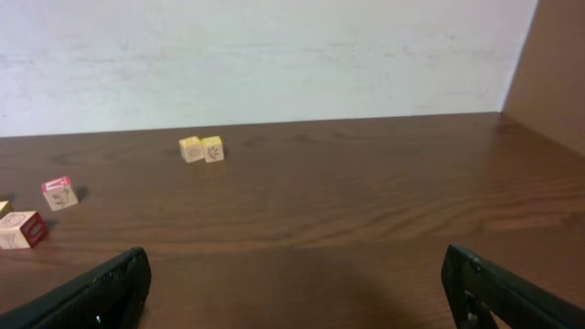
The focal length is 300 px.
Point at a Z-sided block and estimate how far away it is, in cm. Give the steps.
Position in the image: (23, 228)
Edge pixels: (22, 212), (24, 248)
Apparent span = sqrt((24 - 22)^2 + (248 - 212)^2) = 36 px
Actual span: about 3.9 cm
Depth = focal length * actual span / apparent span = 300 * 3.9 / 36 = 32.5 cm
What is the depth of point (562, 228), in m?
0.341
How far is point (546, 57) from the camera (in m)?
0.517
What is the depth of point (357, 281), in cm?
28.5
